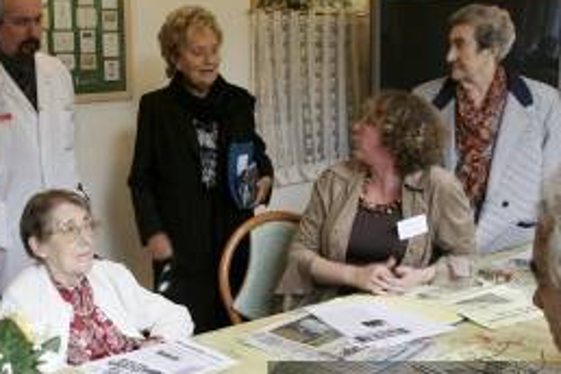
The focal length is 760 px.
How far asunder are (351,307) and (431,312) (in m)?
0.20

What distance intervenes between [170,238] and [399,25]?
2046 mm

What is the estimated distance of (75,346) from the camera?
6.10 ft

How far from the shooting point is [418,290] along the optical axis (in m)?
2.27

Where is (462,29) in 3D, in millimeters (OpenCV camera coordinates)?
(611, -535, 2899)

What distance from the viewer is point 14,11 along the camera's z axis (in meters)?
2.66

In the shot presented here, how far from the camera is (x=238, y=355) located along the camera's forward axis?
1709 mm

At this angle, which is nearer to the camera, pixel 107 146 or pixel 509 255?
pixel 509 255

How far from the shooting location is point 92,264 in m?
1.97

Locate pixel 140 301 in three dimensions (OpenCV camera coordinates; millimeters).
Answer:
(-385, 313, 2055)

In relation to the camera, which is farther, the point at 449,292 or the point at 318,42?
the point at 318,42

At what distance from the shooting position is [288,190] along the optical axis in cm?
426

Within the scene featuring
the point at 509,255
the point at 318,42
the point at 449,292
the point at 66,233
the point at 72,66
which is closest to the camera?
the point at 66,233

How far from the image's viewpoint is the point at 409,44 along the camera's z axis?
439 cm

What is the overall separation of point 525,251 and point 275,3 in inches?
83.1

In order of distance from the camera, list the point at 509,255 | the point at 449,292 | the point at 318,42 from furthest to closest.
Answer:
the point at 318,42, the point at 509,255, the point at 449,292

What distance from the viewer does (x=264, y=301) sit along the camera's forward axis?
8.59ft

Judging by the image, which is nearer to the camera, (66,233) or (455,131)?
(66,233)

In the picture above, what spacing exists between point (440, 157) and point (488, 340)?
0.71 meters

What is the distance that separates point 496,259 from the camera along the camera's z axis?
104 inches

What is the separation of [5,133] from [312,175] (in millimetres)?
2012

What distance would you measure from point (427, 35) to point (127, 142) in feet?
5.80

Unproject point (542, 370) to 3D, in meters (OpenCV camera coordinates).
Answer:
(0.54, 0.39, 1.68)
